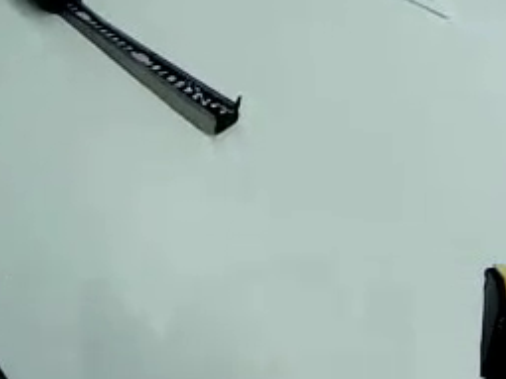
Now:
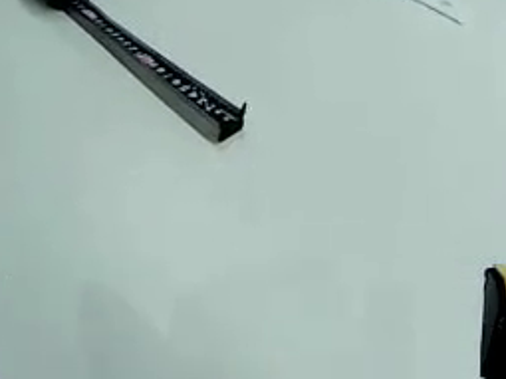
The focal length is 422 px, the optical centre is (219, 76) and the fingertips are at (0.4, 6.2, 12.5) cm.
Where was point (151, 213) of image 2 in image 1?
[152, 205]
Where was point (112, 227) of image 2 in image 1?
[114, 219]
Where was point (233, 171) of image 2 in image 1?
[229, 167]
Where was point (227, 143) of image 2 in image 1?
[223, 137]
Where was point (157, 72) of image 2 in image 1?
[153, 70]
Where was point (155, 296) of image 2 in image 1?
[156, 295]
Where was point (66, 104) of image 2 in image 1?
[64, 103]
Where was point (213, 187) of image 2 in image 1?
[209, 183]
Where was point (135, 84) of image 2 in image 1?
[132, 82]
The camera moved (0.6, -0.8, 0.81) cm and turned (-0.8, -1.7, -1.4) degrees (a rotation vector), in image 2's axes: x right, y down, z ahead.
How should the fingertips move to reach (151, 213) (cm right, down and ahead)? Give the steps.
Same point in image 1: (152, 205)
Lens distortion: too large to triangulate
Depth by eye ~ 24.9 cm
Right of the camera ~ -4.2 cm
Down from the camera ~ 8.4 cm
From the fingertips = (right, down, depth) - fingertips = (-4.2, 8.4, 24.9) - (0.4, 6.2, 12.5) = (-4.6, 2.2, 12.4) cm
Between the fingers? no
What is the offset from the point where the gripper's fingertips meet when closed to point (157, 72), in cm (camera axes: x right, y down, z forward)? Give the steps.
Same point in image 1: (153, 70)
Lens distortion: small
Corrected for the turn = (153, 70) rotated by (0.8, 1.7, 1.4) degrees = (166, 63)
Disparity in x = 166 - 157 = 9 px, too small to triangulate
Depth by eye ~ 33.6 cm
Right of the camera = (x - centre x) * depth / focal length = (157 - 219) * 33.6 / 422 = -4.9 cm
Down from the camera = (y - centre y) * depth / focal length = (72 - 76) * 33.6 / 422 = -0.3 cm
From the fingertips = (right, down, depth) - fingertips = (-4.9, -0.3, 33.6) - (0.4, 6.2, 12.5) = (-5.3, -6.5, 21.1) cm
Between the fingers? no
